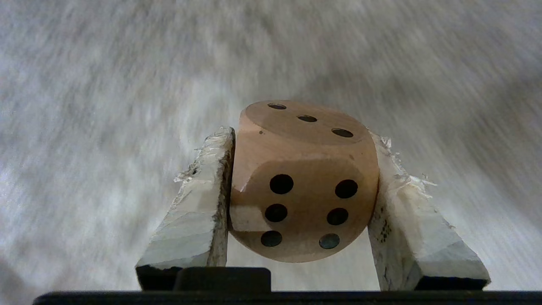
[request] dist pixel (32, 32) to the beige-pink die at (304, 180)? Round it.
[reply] 22 cm
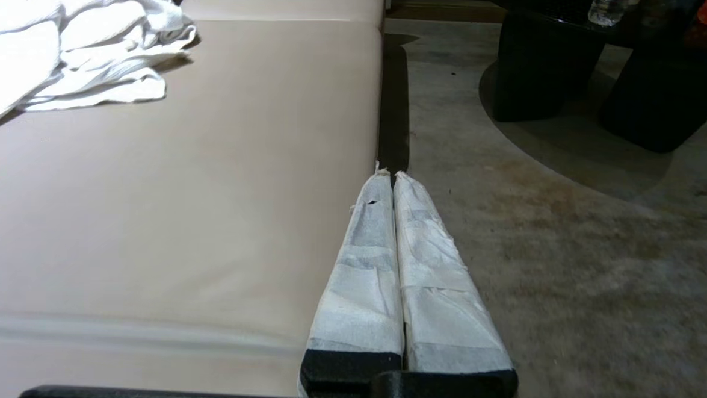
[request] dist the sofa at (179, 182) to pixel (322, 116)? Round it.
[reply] 22 cm
